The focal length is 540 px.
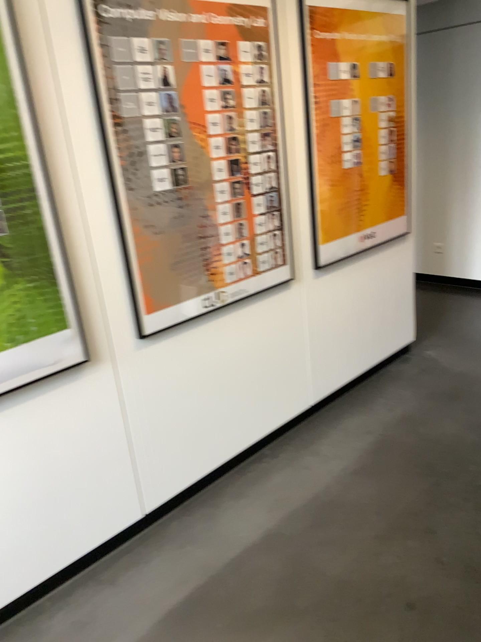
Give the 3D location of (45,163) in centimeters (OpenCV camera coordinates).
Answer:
(-63, -49, 173)

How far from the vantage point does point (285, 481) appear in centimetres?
251

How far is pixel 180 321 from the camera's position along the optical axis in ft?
7.34

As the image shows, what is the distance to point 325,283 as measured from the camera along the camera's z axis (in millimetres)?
2920

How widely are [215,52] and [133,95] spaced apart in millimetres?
443

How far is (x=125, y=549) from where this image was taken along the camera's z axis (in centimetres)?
219

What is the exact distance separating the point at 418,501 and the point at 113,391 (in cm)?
136

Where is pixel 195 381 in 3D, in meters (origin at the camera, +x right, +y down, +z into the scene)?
(-0.19, 0.30, 2.36)

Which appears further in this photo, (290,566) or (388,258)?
(388,258)

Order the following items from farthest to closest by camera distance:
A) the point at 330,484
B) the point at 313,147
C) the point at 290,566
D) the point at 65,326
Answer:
the point at 313,147, the point at 330,484, the point at 290,566, the point at 65,326

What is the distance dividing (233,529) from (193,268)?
43.4 inches

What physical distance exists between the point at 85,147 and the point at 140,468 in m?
1.28

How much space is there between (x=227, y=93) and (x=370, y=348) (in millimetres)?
1844

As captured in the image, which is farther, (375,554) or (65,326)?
(375,554)

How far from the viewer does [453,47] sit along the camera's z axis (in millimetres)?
4344

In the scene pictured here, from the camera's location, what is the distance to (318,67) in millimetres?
2551

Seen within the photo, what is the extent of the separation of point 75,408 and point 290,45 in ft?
5.97

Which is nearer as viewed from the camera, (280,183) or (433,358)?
(280,183)

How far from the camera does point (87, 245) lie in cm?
188

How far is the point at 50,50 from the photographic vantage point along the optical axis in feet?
5.50

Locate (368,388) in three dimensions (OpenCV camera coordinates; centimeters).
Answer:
(78, 45, 325)

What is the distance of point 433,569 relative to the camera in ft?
6.36

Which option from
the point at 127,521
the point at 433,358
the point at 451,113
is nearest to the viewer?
the point at 127,521
